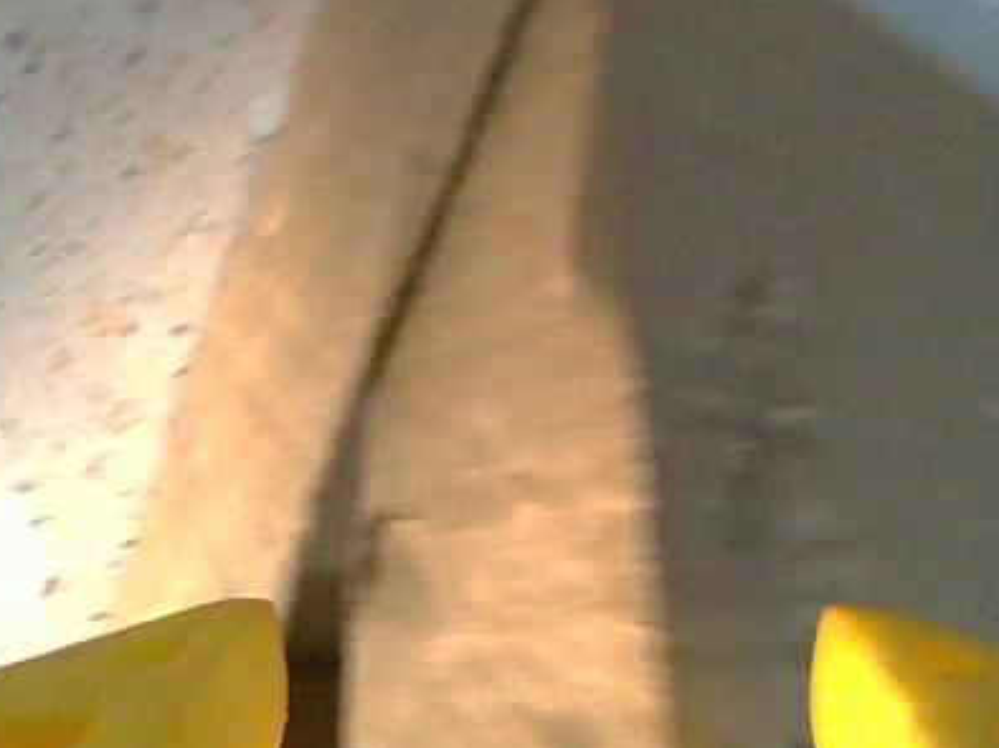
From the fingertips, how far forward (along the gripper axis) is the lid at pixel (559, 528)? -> 1.1 inches
